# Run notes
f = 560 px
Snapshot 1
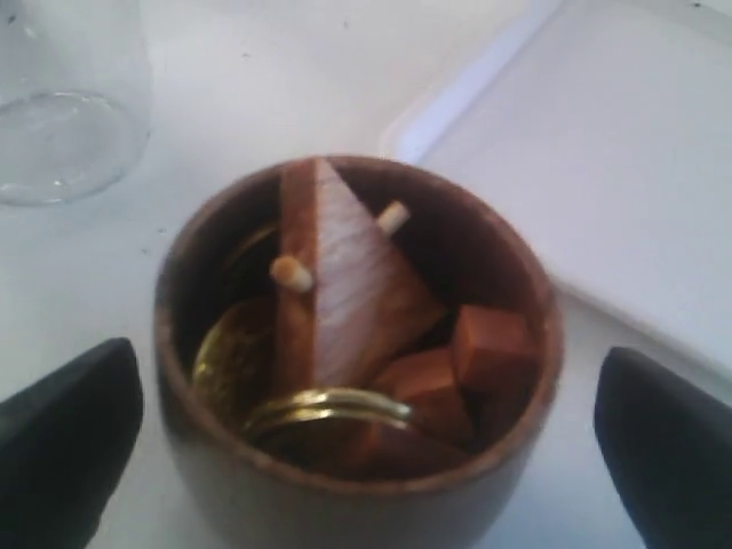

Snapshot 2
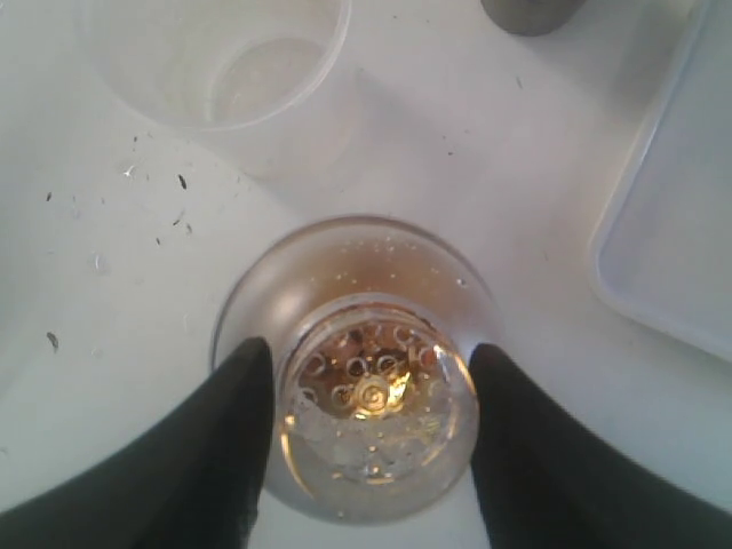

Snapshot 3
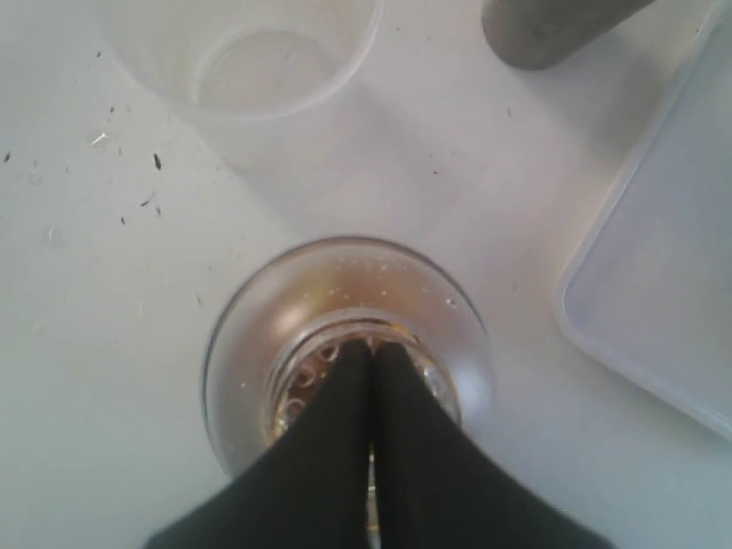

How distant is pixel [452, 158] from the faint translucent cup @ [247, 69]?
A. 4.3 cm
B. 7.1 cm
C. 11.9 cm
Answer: C
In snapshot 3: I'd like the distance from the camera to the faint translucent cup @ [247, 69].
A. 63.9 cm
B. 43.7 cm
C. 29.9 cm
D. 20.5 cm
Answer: C
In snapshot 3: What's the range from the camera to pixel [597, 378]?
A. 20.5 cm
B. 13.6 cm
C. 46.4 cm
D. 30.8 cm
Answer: D
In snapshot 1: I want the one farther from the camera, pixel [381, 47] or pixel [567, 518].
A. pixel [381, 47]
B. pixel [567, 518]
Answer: A
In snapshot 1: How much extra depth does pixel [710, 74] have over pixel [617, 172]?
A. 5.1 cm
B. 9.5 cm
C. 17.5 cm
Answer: A
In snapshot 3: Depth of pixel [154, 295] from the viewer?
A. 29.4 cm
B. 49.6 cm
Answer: A
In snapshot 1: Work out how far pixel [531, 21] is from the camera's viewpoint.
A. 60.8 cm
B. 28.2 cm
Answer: B
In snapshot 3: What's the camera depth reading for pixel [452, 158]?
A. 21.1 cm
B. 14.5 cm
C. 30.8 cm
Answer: C
